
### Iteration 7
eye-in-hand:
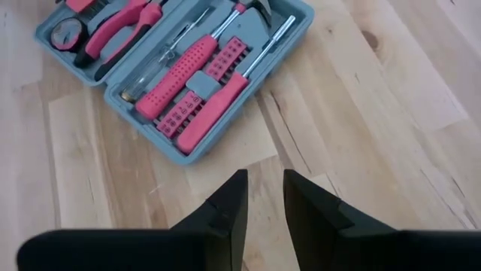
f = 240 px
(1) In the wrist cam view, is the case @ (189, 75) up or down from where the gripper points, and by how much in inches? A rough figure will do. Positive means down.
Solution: -1
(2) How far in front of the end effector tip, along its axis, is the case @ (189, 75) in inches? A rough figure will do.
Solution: 6

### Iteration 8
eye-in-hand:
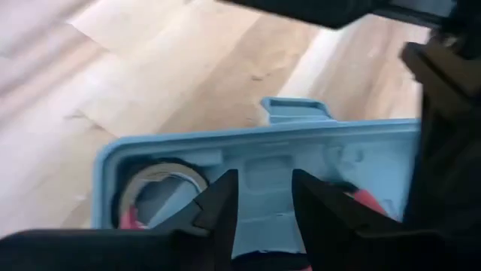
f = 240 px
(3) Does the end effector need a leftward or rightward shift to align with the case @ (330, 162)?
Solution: right

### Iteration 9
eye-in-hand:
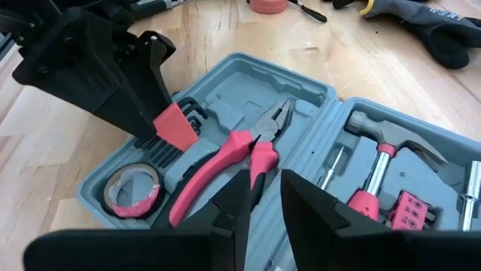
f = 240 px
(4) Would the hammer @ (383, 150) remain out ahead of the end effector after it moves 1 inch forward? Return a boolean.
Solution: True
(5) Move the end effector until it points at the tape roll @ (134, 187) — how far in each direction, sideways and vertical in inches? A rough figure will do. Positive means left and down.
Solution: (+4, +2)

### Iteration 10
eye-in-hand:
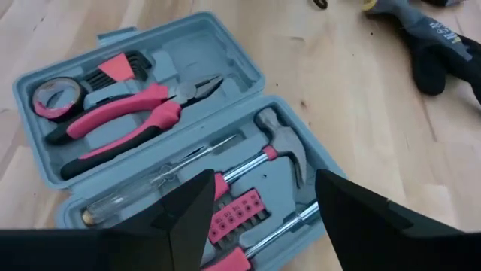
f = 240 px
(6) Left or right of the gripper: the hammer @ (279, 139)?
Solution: right

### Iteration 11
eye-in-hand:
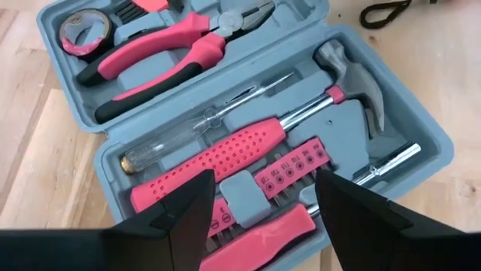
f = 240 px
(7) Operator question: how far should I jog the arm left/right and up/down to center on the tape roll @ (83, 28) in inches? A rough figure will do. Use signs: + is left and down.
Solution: (+5, -3)
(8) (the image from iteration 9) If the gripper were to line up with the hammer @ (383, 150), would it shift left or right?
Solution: right
